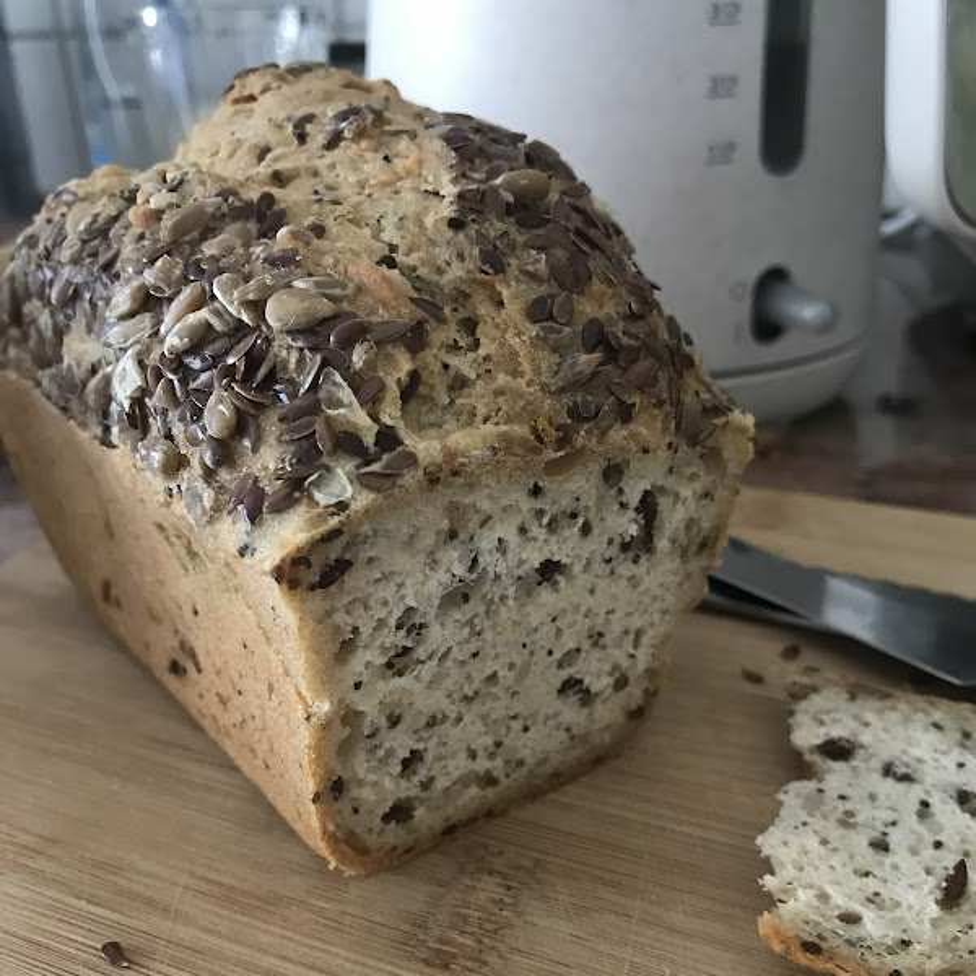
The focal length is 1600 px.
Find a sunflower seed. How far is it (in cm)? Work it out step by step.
Pixel: (296, 308)
Endpoints: (265, 311), (334, 306)
Span in pixels = sqrt((334 - 265)**2 + (311 - 306)**2) = 69 px
Physical span ~ 1.1 cm
Depth = focal length * physical span / span in pixels = 1600 * 1.1 / 69 = 25.5 cm
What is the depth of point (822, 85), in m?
0.361
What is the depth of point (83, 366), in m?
0.293
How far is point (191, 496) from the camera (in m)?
0.263
